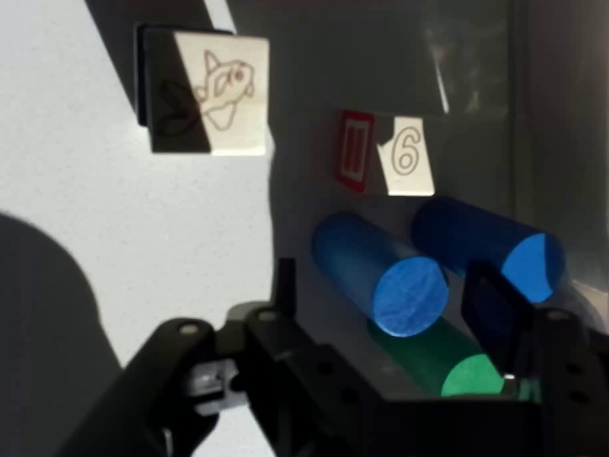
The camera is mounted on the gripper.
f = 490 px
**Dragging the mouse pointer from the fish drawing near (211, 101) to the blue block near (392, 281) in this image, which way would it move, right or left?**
right

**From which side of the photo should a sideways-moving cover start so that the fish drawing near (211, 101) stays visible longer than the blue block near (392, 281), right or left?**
right

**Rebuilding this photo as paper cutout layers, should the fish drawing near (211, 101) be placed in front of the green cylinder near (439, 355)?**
yes

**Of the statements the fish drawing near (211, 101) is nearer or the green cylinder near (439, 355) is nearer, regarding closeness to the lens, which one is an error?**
the green cylinder is nearer

